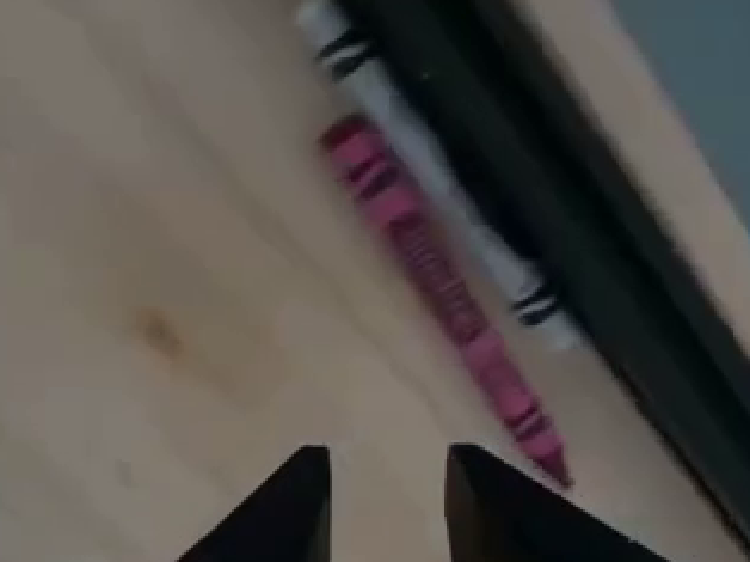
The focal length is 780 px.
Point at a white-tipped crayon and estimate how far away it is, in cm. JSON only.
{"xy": [347, 56], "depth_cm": 13.6}
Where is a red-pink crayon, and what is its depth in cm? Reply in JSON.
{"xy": [390, 199], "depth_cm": 14.4}
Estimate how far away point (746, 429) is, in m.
0.157
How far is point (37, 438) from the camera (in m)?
0.151
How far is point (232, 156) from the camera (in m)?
0.144
